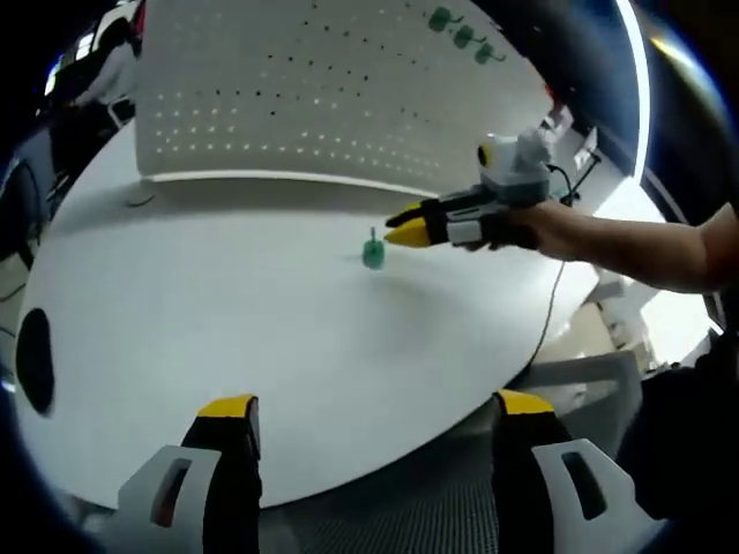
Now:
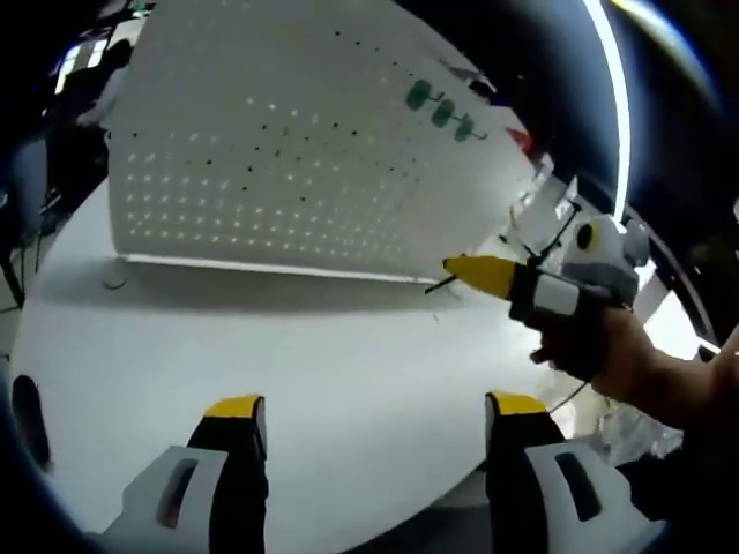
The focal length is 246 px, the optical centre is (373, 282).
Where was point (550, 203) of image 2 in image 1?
[569, 154]
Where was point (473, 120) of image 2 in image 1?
[492, 44]
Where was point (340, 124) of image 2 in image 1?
[367, 38]
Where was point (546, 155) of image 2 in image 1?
[565, 107]
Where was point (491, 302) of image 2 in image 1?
hidden
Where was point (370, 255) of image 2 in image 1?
[397, 166]
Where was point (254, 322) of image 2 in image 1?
[285, 219]
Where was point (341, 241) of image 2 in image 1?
[369, 149]
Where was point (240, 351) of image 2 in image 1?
[271, 244]
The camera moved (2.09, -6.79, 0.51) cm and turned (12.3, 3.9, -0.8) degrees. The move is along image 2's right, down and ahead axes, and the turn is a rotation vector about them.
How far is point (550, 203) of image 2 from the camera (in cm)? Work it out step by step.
Match in image 1: (569, 154)
Lens distortion: too large to triangulate
Depth ≈ 386.3 cm
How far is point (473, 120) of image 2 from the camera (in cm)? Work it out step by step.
Match in image 1: (492, 44)
Lens distortion: too large to triangulate
Depth ≈ 29.4 cm
